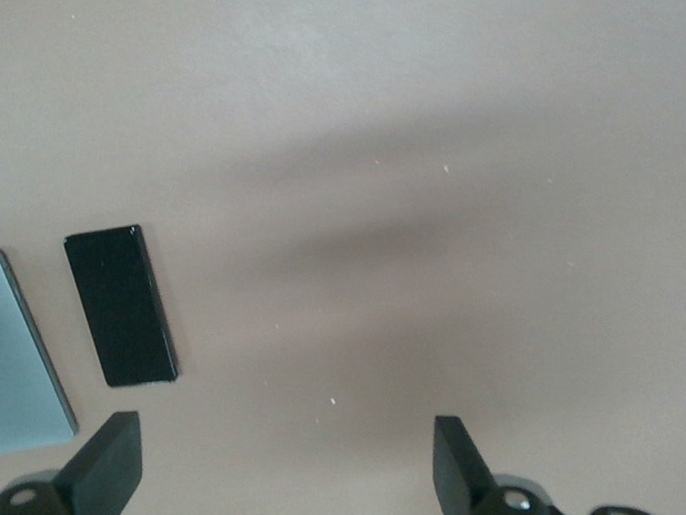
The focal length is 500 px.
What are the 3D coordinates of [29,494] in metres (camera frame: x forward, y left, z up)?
(0.105, 0.067, -0.051)

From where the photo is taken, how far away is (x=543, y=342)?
0.48 m

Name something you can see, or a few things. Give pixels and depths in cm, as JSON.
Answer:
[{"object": "phone", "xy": [119, 305], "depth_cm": 46.7}]

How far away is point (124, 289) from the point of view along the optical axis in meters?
0.46

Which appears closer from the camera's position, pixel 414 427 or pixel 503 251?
pixel 503 251

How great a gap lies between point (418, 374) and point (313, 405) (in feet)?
0.36

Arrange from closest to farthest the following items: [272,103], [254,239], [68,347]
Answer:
[272,103], [254,239], [68,347]

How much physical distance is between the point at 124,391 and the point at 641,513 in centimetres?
49.8

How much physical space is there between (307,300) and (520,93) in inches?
10.08

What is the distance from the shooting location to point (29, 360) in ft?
1.58

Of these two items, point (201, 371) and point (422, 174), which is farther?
point (201, 371)

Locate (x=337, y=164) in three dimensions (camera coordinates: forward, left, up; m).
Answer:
(0.427, 0.005, 0.080)

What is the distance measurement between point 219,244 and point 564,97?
12.57 inches

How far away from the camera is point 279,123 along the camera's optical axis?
16.39 inches

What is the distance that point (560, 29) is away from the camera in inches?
15.45

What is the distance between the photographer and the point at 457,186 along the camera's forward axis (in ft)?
1.42

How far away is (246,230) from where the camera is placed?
1.464 ft

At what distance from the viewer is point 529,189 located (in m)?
0.43
